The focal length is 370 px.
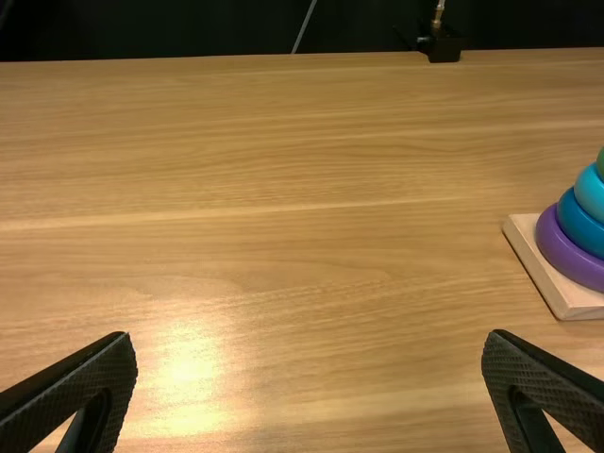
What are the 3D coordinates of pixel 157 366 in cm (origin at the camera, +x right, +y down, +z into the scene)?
(-8.6, 8.2, 21.2)

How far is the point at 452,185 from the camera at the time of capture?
1.106 feet

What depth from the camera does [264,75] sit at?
1.660 feet

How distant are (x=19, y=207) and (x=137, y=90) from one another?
22.6cm

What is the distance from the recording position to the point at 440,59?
1.789 feet

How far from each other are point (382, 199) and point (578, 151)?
0.233 metres

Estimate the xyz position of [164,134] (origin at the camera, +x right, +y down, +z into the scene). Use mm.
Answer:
(-150, -97, 394)

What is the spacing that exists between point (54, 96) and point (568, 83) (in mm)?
675

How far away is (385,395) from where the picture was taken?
20.2cm

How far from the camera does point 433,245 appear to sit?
28.3 centimetres

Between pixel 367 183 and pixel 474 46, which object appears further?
pixel 474 46

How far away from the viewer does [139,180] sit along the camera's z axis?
33.7 cm

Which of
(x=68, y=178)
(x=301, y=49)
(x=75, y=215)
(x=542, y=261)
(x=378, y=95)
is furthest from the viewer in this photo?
(x=301, y=49)

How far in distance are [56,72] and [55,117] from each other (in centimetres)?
14.0

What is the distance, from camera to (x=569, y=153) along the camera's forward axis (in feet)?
1.241

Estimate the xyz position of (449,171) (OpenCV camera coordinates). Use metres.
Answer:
(0.138, -0.051, 0.353)

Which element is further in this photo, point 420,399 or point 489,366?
point 420,399

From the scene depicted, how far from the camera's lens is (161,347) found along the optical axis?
0.221 meters

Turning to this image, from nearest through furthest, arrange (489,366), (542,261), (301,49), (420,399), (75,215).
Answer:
1. (489,366)
2. (420,399)
3. (542,261)
4. (75,215)
5. (301,49)

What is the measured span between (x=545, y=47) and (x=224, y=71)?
21.86 inches

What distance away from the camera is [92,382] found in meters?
0.066

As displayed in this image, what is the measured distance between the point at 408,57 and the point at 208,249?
45.7 centimetres

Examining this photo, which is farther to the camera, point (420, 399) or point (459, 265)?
point (459, 265)
